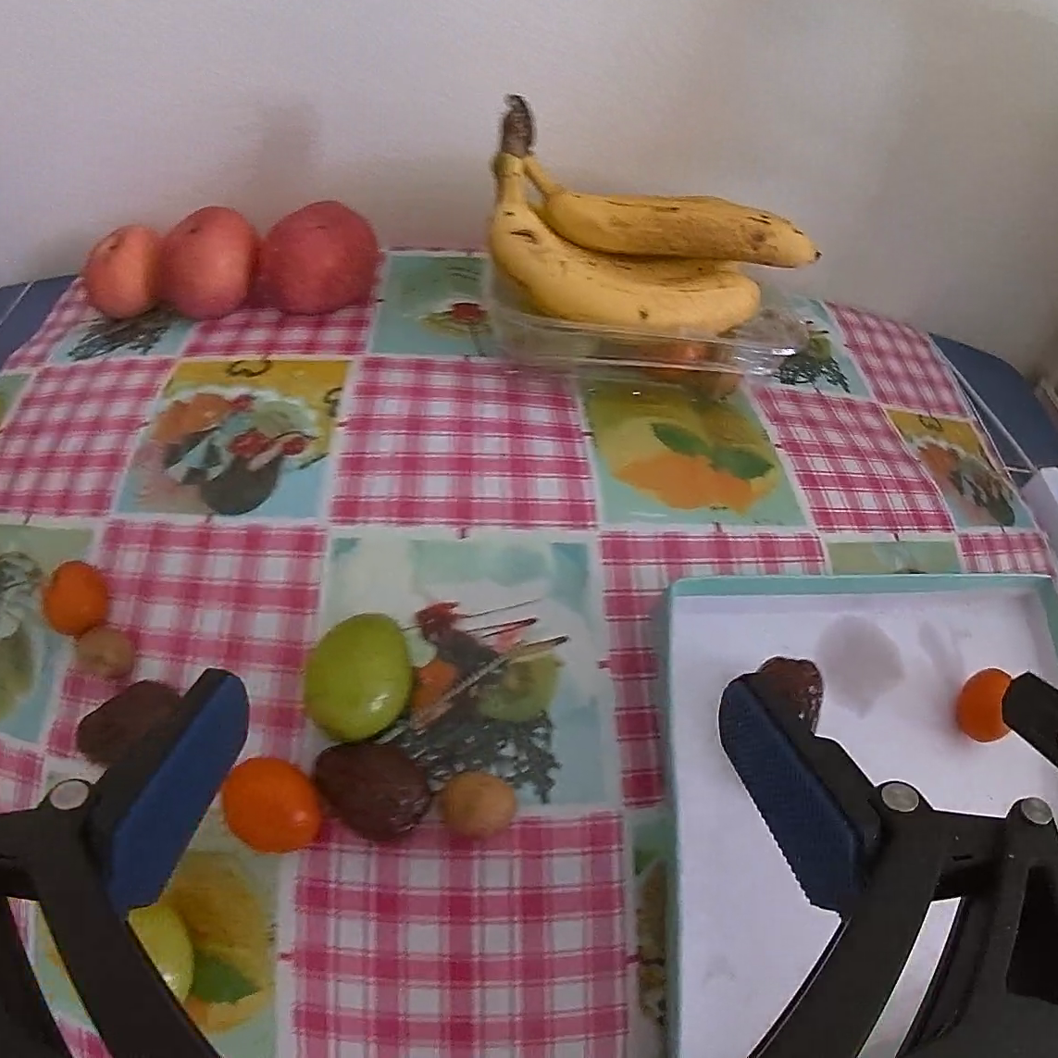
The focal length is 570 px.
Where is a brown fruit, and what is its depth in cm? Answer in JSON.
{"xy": [368, 784], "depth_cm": 17.2}
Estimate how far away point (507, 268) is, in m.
0.269
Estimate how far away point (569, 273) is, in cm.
26.5
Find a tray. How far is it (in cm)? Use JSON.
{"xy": [893, 646], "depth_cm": 22.8}
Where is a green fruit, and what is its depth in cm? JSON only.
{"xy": [358, 671], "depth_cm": 18.9}
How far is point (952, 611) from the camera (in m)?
0.238
